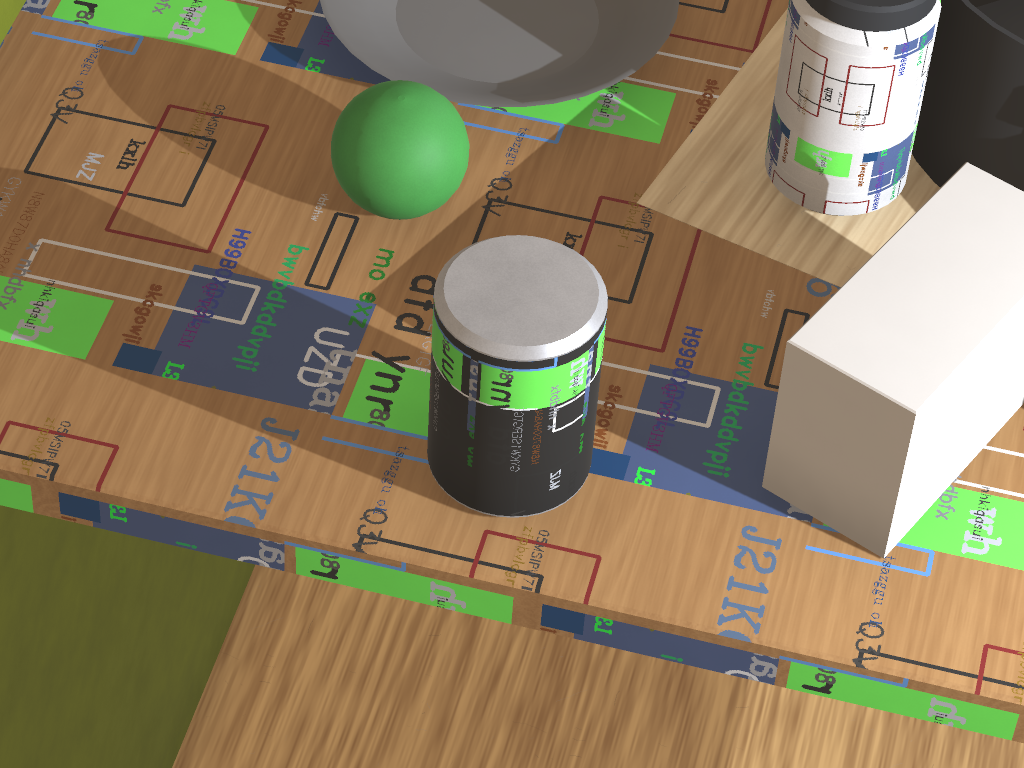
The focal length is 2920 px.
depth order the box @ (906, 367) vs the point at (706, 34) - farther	The point at (706, 34)
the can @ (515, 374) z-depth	1.2 m
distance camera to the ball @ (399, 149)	1.4 m
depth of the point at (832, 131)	1.4 m
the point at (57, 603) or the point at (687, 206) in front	The point at (687, 206)
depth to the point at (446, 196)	1.4 m
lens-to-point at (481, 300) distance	1.2 m
